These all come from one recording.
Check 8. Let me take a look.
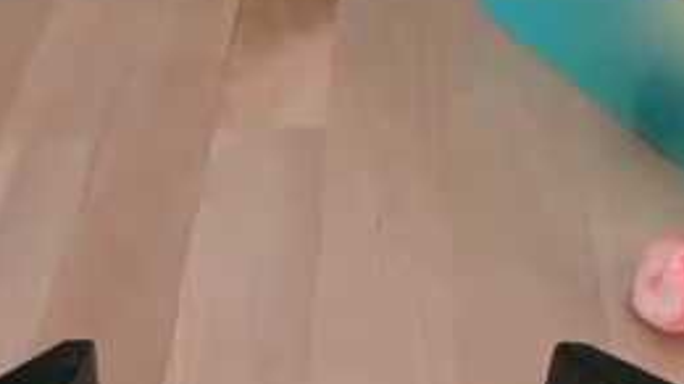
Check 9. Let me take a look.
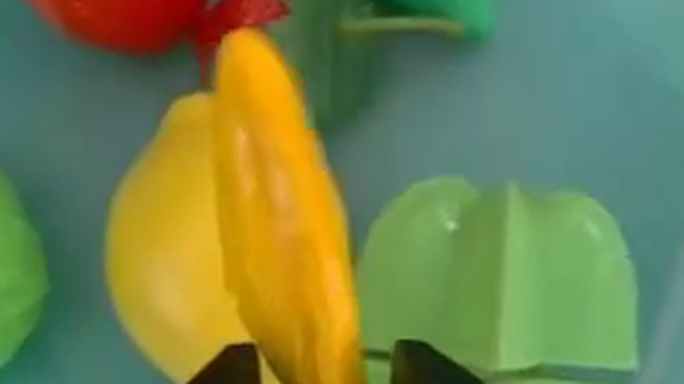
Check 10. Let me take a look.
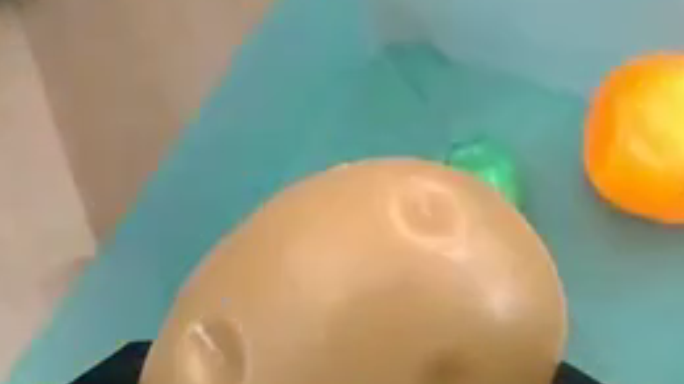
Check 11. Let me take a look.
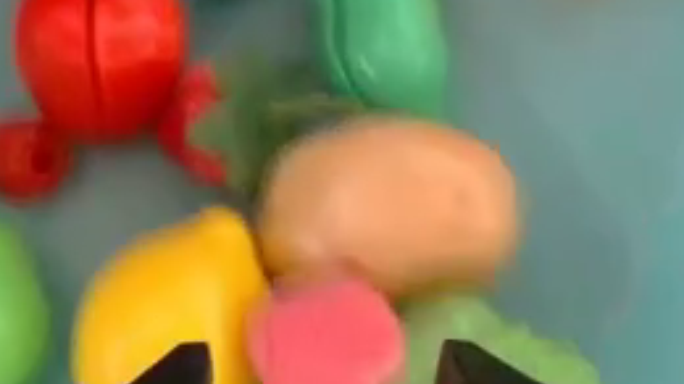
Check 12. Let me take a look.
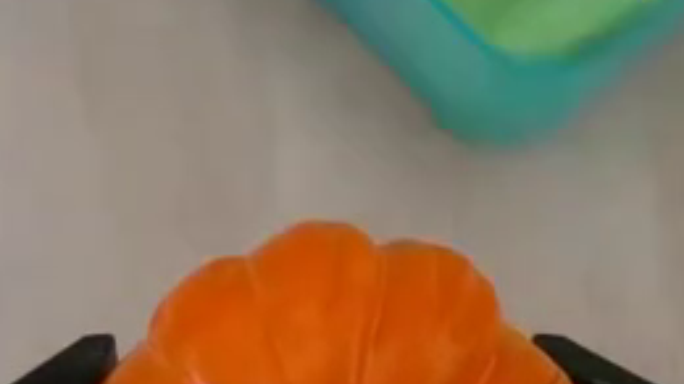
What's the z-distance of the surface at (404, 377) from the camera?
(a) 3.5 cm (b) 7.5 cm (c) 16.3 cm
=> b
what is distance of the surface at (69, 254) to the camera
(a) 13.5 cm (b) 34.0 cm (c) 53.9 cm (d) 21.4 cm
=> d
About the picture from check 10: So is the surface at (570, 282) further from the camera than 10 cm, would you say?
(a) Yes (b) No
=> a
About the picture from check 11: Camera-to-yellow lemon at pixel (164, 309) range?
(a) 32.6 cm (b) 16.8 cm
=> b
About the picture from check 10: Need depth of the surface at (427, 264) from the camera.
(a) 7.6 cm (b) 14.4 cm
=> a
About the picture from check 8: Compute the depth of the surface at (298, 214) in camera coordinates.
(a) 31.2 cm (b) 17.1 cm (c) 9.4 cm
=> a
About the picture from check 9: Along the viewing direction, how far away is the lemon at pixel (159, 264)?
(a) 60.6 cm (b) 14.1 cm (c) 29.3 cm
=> b
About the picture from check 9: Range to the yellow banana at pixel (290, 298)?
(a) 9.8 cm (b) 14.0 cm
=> a
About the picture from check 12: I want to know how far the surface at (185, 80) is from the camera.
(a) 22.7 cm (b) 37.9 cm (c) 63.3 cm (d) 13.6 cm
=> a
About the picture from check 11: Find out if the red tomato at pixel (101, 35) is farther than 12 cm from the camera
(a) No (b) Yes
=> b
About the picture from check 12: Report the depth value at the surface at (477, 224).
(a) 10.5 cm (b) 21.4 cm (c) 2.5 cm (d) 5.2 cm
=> b
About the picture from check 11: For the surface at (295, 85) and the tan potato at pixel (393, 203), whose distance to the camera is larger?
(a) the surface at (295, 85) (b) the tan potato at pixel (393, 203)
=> a
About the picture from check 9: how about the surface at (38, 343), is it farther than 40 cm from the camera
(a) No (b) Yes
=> a
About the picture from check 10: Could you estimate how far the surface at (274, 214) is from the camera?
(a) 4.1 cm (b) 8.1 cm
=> b
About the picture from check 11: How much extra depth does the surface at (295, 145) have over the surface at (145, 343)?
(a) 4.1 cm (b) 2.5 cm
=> b
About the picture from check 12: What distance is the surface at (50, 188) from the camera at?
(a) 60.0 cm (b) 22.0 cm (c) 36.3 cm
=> b
